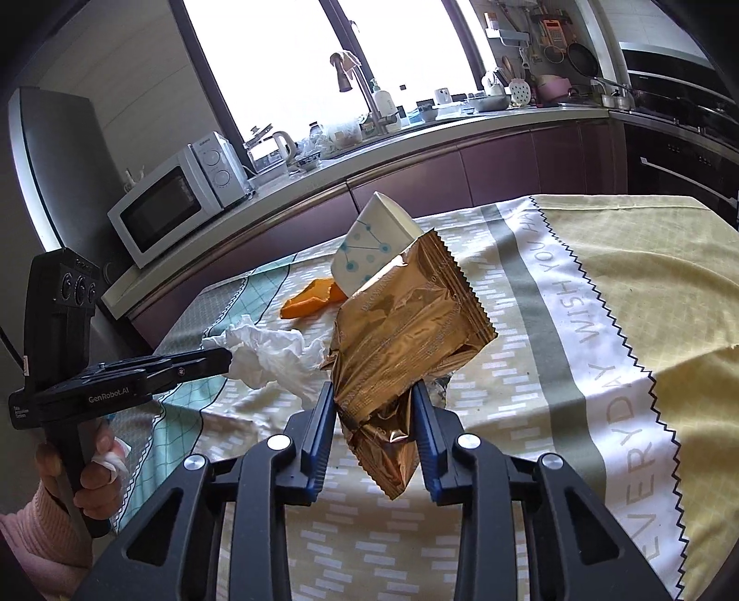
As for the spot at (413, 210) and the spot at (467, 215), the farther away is the spot at (413, 210).
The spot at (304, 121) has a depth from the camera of 103.6 centimeters.
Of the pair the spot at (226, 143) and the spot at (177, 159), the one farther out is the spot at (226, 143).
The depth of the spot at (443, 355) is 11.9 centimeters.
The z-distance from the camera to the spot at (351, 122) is 94.5 centimeters.
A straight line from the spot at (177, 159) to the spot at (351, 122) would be 69.1 centimeters long.
